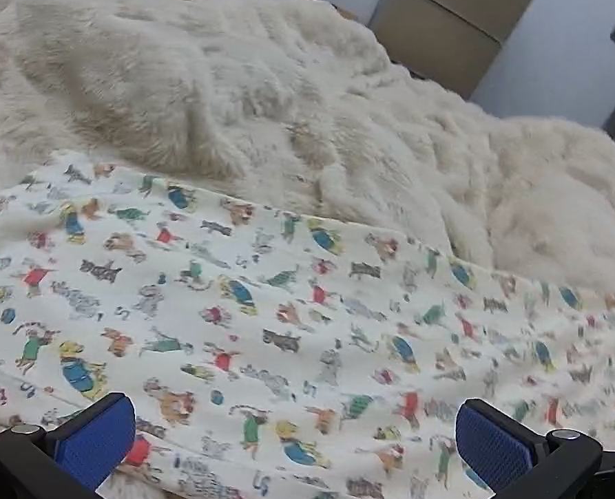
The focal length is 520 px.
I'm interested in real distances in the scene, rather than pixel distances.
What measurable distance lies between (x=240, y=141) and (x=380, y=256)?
0.503ft

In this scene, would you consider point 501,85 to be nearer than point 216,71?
No

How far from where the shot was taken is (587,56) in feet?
5.761

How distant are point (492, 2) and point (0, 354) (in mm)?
1626

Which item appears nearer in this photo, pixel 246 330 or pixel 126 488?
pixel 126 488

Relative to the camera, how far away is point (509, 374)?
33.0cm

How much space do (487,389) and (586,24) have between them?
1974mm

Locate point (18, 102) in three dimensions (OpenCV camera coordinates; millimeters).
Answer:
(-228, -119, 350)

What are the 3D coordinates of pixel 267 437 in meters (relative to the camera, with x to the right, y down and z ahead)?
(-0.019, 0.092, 0.241)

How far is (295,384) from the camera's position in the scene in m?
0.276

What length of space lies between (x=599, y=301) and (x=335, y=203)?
0.854 feet

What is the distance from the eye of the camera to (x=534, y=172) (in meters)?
0.711

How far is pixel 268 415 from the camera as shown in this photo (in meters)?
0.252

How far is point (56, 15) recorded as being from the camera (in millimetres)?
372

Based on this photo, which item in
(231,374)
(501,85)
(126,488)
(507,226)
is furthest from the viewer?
(501,85)

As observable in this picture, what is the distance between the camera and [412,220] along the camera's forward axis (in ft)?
1.542

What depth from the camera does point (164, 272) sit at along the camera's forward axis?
0.298m

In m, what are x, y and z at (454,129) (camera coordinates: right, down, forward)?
(0.254, -0.208, 0.851)

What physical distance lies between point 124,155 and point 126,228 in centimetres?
10.0

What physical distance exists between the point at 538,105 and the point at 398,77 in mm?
1075

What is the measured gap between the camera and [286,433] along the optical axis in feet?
0.811

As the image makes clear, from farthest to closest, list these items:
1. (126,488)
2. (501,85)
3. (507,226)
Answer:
1. (501,85)
2. (507,226)
3. (126,488)

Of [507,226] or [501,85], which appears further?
[501,85]
